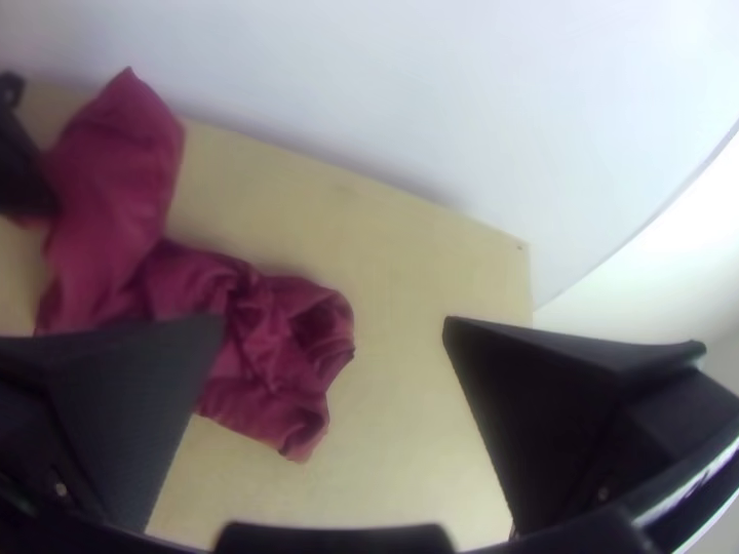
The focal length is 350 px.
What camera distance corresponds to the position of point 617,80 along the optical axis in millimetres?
369

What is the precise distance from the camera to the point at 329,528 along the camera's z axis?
0.279 metres

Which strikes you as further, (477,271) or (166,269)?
(477,271)

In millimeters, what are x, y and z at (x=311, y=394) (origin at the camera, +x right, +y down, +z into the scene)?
(-53, 113, 321)

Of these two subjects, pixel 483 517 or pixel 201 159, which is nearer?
pixel 483 517

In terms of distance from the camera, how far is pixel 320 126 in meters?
0.572

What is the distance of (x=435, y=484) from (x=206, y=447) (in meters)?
0.234

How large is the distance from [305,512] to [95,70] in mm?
887

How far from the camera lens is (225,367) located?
30.4cm

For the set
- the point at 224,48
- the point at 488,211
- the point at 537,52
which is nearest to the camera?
the point at 537,52

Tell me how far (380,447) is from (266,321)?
17.3 centimetres

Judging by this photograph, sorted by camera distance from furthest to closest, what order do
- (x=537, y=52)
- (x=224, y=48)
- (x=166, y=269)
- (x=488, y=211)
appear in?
(x=488, y=211) → (x=224, y=48) → (x=537, y=52) → (x=166, y=269)

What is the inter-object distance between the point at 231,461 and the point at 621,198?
0.744 metres

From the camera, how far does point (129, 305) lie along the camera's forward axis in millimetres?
300

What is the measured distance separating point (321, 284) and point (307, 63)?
0.348 meters

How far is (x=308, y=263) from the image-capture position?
0.409 meters

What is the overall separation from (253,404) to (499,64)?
1.708 feet

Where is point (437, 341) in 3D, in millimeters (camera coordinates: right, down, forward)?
(81, 77, 409)

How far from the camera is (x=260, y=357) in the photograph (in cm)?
31.0

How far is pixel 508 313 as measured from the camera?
45.8 centimetres

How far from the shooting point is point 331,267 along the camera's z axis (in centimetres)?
41.5

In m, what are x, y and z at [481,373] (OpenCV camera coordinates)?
(0.029, 0.025, 0.086)
